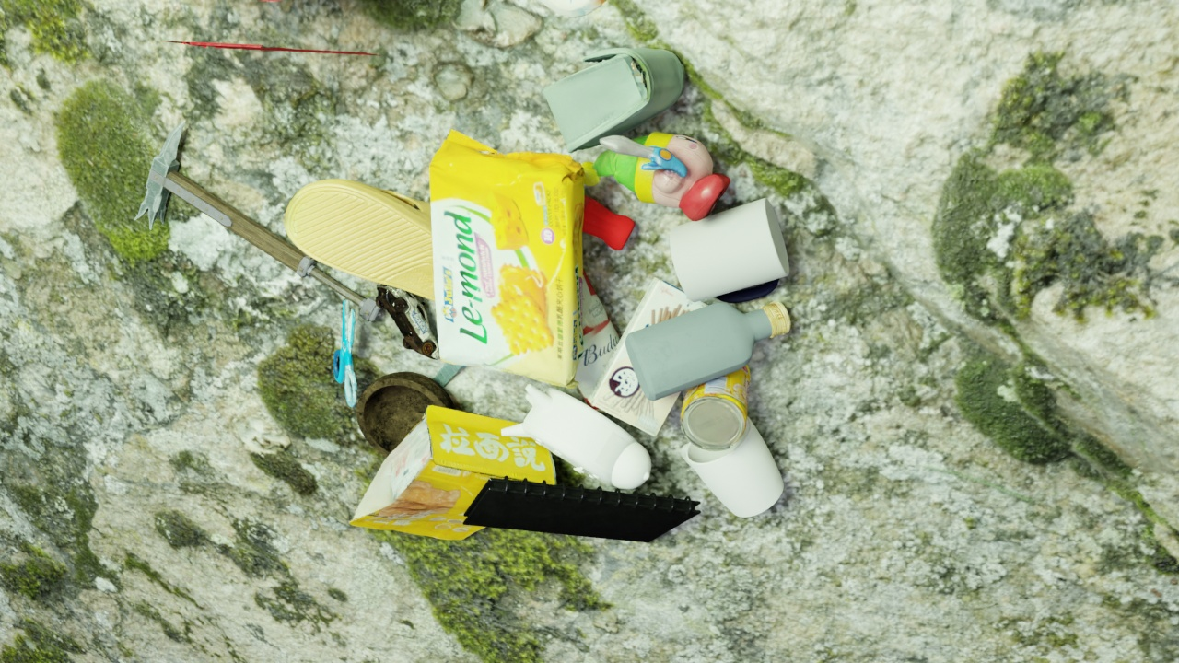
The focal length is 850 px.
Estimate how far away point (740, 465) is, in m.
0.904
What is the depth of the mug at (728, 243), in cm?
84.4
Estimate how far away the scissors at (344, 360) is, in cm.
101.0
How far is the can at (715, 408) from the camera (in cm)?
88.7
